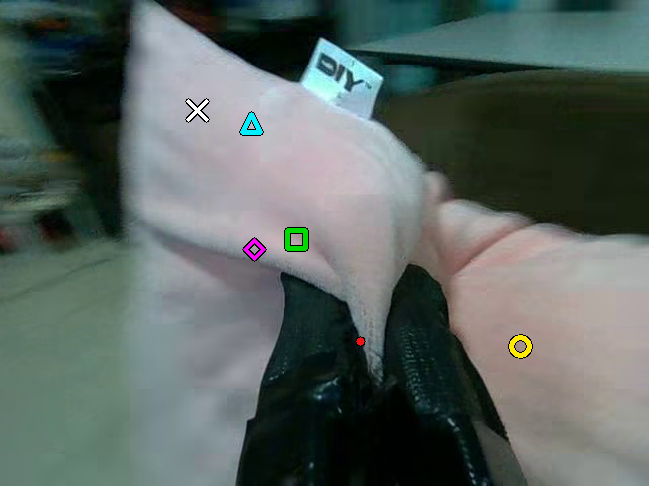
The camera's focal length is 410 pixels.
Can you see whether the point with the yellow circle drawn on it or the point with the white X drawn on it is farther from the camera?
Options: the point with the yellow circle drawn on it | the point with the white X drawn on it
the point with the white X drawn on it
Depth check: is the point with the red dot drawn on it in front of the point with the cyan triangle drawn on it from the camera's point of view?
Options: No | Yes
Yes
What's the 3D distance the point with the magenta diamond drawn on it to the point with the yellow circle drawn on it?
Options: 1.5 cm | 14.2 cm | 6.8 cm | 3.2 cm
6.8 cm
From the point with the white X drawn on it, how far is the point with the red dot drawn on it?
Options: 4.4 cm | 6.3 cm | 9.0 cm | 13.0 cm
9.0 cm
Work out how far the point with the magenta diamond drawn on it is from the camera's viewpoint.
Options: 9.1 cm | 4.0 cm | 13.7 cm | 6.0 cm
9.1 cm
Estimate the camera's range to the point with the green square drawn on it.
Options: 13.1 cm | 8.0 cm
8.0 cm
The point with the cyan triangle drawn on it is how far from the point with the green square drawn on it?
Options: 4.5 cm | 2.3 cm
4.5 cm
